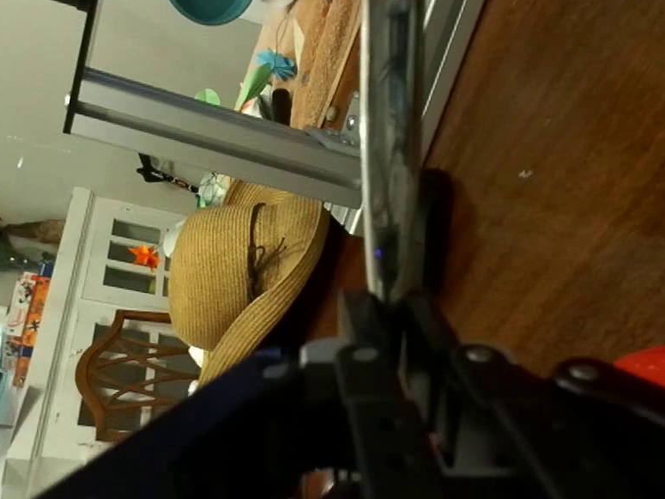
In this picture, how far from the camera is the spoon at (392, 148)?
A) 145 millimetres
B) 92 millimetres
C) 58 millimetres
Answer: A
In this picture, how far from the camera is the point at (343, 407)?
A) 106 millimetres
B) 179 millimetres
C) 302 millimetres
Answer: A
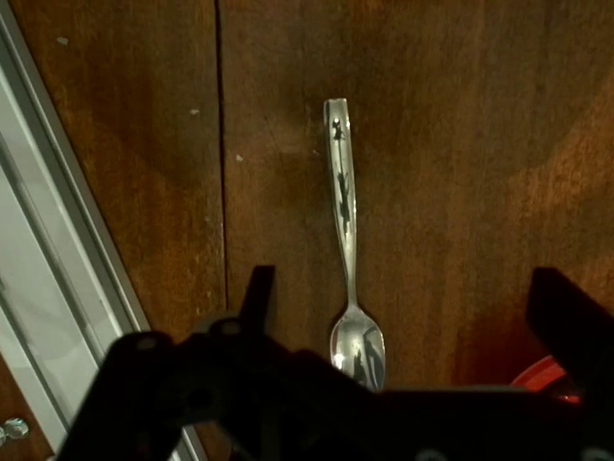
In this picture, how far from the camera is the point at (577, 54)?
A) 290 millimetres
B) 450 millimetres
Answer: A
In this picture, how far from the camera is the metal stand at (20, 212)?
A) 276 millimetres
B) 145 millimetres
C) 526 millimetres
Answer: A
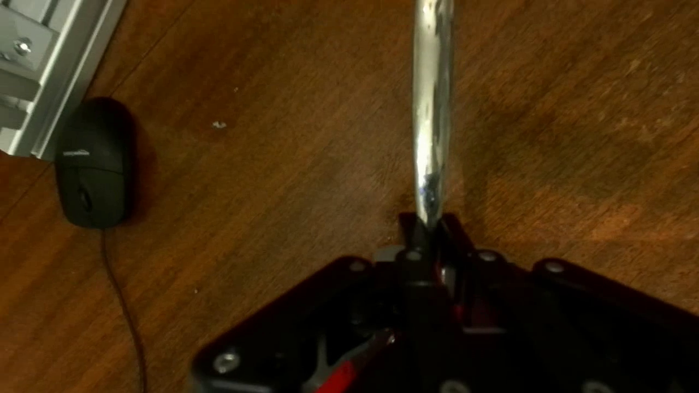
In this picture, how far from the camera is the black mouse at (95, 163)?
A) 1295 millimetres
B) 493 millimetres
C) 305 millimetres
D) 799 millimetres
Answer: C
In this picture, how far from the camera is the spoon at (432, 98)?
A) 234 millimetres
B) 138 millimetres
Answer: B
